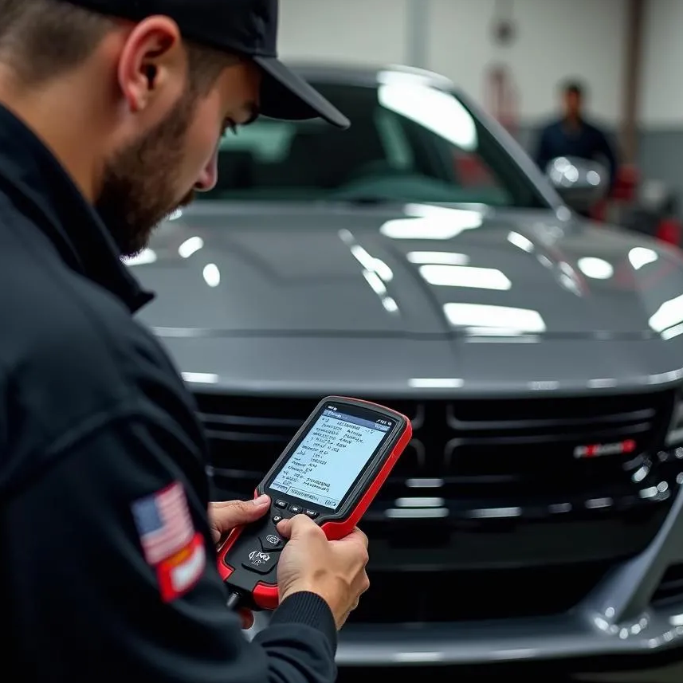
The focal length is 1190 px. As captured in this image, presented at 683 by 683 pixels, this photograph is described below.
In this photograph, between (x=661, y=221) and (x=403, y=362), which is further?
(x=661, y=221)

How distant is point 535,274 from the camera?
2478 mm

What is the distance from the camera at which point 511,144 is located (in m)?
3.48

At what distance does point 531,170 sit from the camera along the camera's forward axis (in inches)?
135

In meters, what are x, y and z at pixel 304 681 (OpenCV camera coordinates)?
(-0.03, 0.25, 0.85)

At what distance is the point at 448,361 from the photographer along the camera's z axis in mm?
2095

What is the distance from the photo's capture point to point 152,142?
82cm

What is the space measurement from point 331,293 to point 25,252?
1597 mm

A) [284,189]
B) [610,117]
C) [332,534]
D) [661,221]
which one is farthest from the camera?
[610,117]

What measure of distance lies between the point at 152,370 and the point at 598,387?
60.7 inches

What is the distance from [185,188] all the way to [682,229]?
11086 millimetres

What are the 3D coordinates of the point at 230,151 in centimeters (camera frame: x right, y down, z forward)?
(-31, -53, 330)

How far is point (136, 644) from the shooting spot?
67cm

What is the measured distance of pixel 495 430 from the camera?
212 centimetres

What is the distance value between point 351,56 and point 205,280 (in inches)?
452

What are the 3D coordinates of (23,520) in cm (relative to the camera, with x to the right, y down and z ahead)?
(-17, 10, 63)

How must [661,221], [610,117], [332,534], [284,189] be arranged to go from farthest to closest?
[610,117], [661,221], [284,189], [332,534]

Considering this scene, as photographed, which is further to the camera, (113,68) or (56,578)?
(113,68)

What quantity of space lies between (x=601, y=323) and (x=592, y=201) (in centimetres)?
137

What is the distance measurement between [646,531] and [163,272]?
1.05 m

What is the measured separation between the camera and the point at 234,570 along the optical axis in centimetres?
114

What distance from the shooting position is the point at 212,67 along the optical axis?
2.79 feet

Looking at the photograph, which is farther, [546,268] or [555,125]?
[555,125]
